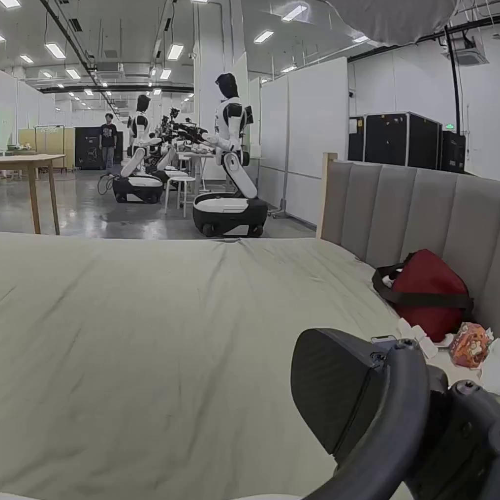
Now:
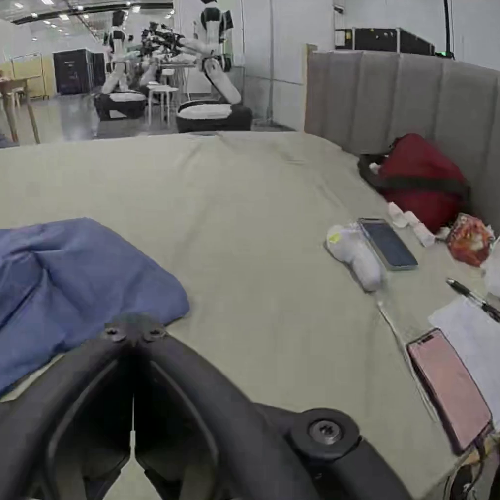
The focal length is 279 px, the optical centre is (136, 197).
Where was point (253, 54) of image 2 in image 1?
[269, 145]
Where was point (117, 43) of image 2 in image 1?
[140, 128]
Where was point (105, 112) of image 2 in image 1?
[122, 195]
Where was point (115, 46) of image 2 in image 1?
[138, 131]
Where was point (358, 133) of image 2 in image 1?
[373, 244]
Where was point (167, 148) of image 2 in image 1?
[194, 258]
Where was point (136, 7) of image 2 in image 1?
[157, 89]
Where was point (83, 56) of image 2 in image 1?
[103, 133]
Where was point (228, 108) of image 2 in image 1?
[244, 202]
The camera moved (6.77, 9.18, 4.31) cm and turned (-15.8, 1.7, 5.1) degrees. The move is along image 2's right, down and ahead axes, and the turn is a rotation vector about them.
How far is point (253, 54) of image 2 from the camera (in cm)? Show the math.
In image 1: (269, 145)
Lens distortion: too large to triangulate
Depth by eye ≈ 318.7 cm
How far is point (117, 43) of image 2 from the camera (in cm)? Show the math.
In image 1: (140, 128)
Lens distortion: too large to triangulate
Depth by eye ≈ 333.2 cm
